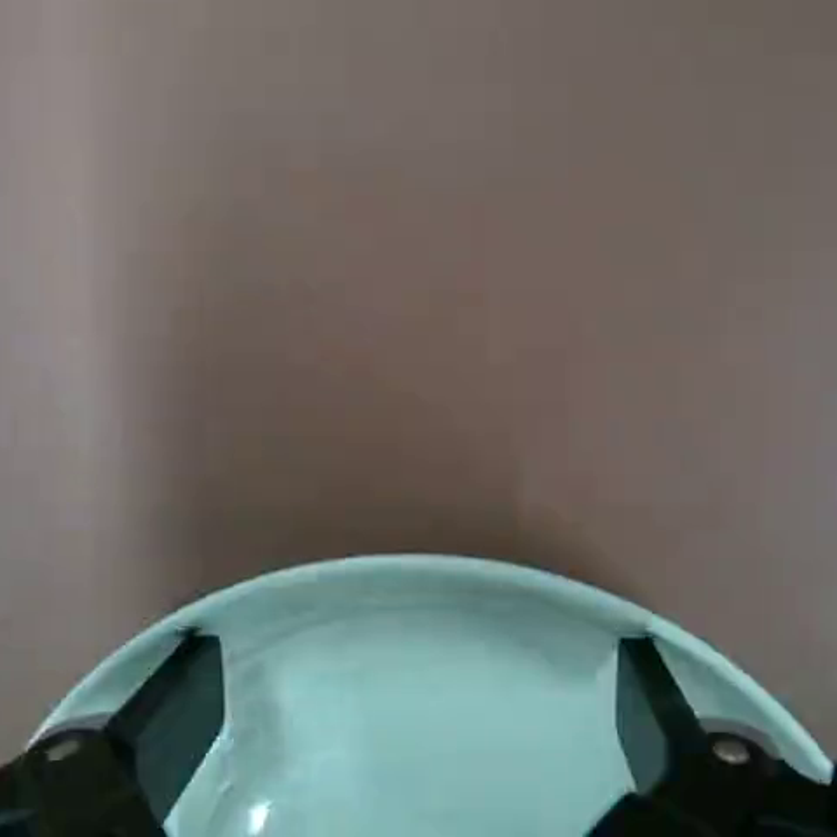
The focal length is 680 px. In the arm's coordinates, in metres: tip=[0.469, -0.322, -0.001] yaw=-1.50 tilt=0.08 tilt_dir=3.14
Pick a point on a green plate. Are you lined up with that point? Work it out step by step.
Green plate: pixel (421, 731)
Where the gripper would land: (424, 647)
Gap right in the picture ≈ 0.000 m
Gap up in the picture ≈ -0.021 m
Picture right, in the arm's axes = (cos(yaw), sin(yaw)) = (cos(-1.50), sin(-1.50)) = (0.071, -0.997)
Picture up, in the arm's axes = (-sin(yaw), cos(yaw)) = (0.997, 0.071)
Move = gap right · picture right + gap up · picture up = 0.000 · (0.071, -0.997) + (-0.021) · (0.997, 0.071) = (-0.021, -0.001) m
Goal = tip + move = (0.469, -0.322) + (-0.021, -0.001) = (0.448, -0.323) m
Distance to move = √((-0.021)² + (-0.001)²) = 0.021 m
Lined up (within 0.02 m)? 0.021 ≥ 0.02, so no
